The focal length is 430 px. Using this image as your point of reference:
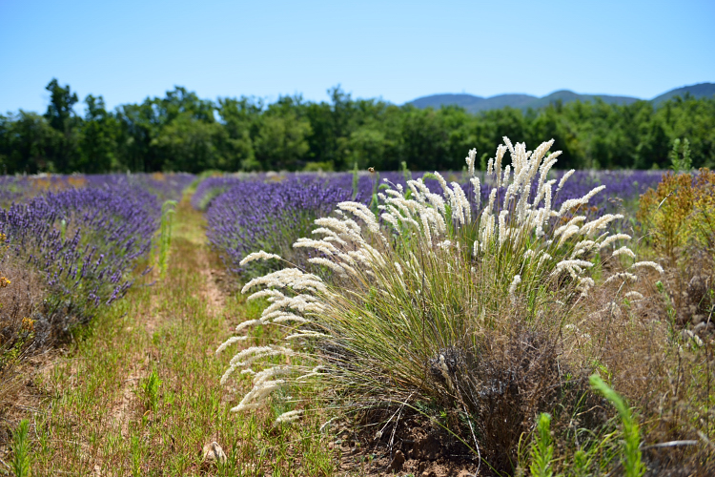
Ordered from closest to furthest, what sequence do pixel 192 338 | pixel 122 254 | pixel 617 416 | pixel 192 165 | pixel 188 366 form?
pixel 617 416 → pixel 188 366 → pixel 192 338 → pixel 122 254 → pixel 192 165

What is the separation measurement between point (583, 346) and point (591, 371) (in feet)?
0.63

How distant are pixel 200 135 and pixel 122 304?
45.9 meters

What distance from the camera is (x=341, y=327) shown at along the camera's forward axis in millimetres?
2332

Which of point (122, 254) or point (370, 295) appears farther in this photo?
point (122, 254)

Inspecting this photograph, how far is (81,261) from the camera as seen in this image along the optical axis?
3.73 meters

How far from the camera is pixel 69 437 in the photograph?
207cm

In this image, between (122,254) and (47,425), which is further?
(122,254)

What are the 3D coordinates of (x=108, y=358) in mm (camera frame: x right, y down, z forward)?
(-1737, 833, 3027)

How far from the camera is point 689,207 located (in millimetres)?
3869

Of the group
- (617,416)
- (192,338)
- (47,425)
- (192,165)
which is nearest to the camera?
(617,416)

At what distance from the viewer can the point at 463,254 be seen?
7.80 feet

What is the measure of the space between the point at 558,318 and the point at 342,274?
3.56 feet

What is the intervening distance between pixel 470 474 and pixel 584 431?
0.47 meters

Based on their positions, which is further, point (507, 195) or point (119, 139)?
point (119, 139)

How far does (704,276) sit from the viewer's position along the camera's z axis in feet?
10.0

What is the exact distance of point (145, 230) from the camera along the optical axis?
652 cm

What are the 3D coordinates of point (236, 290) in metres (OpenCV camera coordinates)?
(-1.41, 0.61, 5.08)

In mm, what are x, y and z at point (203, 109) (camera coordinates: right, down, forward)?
(-21001, -17620, 59281)

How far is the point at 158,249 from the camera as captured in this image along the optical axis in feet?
22.8

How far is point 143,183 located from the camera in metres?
16.0

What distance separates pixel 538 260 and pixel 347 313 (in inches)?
42.0

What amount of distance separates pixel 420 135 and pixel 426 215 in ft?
126
